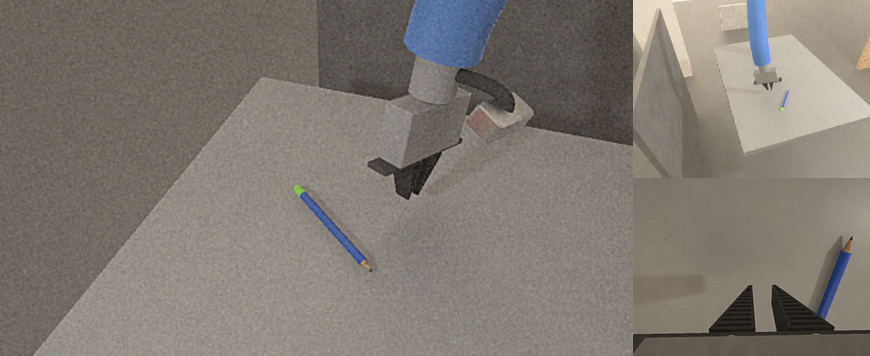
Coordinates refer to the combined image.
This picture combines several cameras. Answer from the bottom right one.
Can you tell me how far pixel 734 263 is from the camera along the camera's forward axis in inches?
5.39

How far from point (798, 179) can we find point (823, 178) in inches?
0.86

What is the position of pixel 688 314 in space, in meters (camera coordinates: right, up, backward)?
(-0.054, -0.041, -0.142)

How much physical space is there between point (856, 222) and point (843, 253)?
0.102 ft

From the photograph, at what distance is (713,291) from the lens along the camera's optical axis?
0.461 feet

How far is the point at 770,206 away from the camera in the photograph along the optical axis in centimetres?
12.8

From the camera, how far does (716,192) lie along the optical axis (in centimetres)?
11.5

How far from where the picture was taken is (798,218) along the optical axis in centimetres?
13.8

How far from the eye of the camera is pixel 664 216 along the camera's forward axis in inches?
4.39

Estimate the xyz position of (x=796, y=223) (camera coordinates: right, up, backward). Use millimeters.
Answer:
(37, 36, -139)

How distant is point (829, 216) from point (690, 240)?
11.7cm

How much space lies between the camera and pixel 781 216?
133 mm

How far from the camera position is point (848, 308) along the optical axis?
0.192 metres
